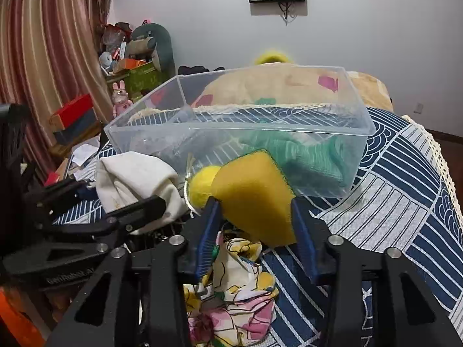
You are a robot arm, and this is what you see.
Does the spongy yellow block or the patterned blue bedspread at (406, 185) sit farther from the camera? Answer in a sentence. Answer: As for the spongy yellow block and the patterned blue bedspread, the farther away is the patterned blue bedspread.
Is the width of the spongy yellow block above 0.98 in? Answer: yes
